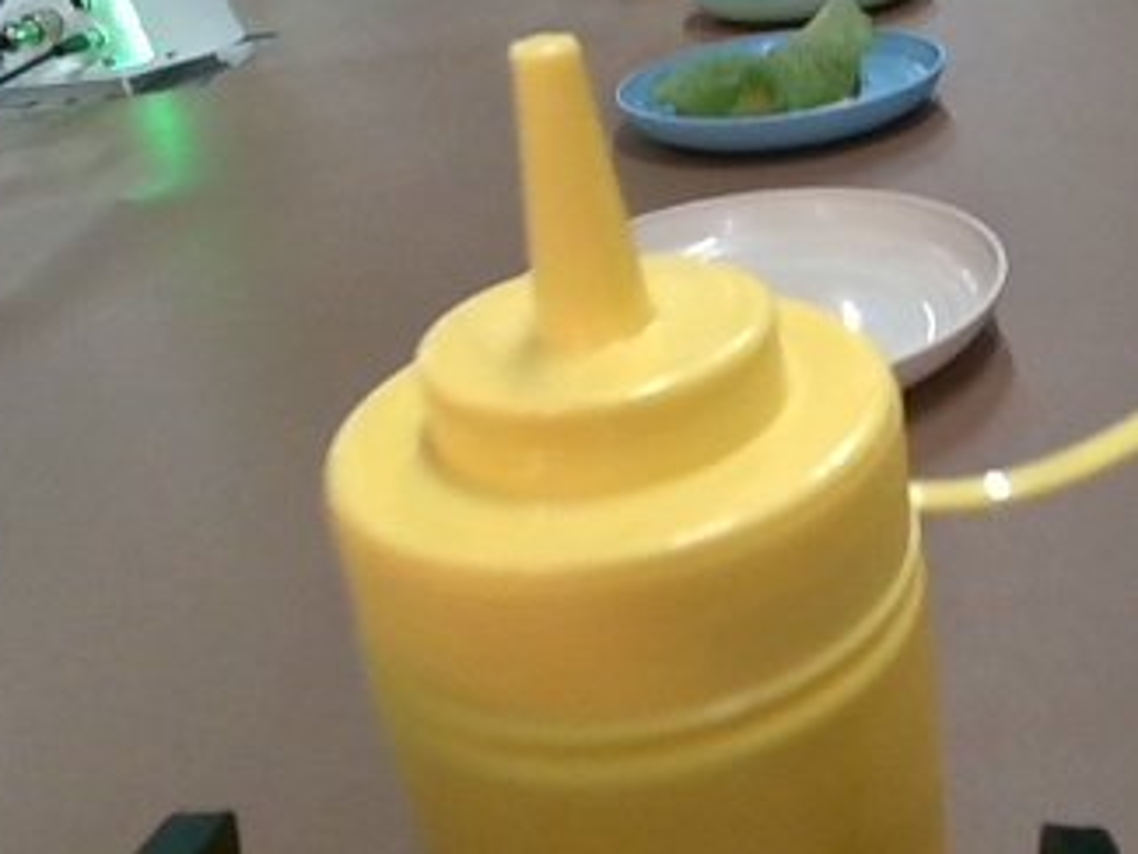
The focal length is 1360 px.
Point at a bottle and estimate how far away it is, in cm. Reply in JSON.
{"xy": [628, 530], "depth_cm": 12.0}
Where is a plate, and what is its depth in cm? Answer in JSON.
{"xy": [908, 267], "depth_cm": 56.0}
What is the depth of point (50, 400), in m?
0.57
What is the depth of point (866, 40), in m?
0.82
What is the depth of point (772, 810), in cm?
13.6
